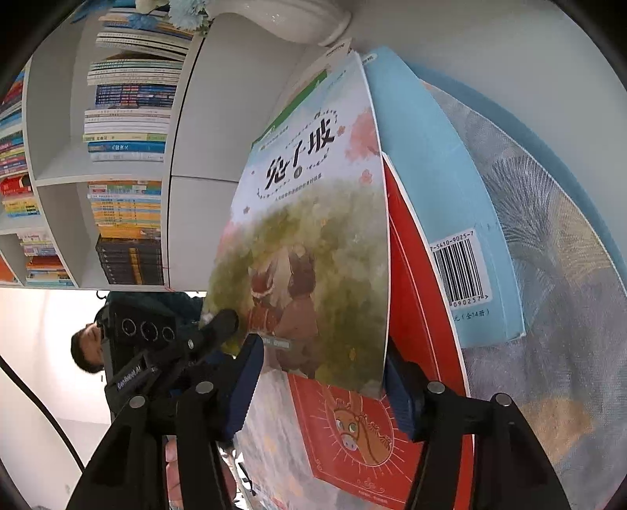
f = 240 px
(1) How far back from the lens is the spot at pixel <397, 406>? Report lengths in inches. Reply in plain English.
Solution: The spot at pixel <397, 406> appears at a camera distance of 3.2 in.
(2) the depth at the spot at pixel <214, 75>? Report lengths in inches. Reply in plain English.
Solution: Measured from the camera, the spot at pixel <214, 75> is 12.6 in away.
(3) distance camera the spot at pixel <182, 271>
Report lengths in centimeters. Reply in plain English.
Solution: The camera is separated from the spot at pixel <182, 271> by 74.7 cm.
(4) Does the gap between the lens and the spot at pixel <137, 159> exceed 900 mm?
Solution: nope
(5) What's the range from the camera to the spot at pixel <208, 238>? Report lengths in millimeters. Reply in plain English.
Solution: Along the camera's viewing axis, the spot at pixel <208, 238> is 685 mm out.
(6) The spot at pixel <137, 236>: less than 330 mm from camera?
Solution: nope
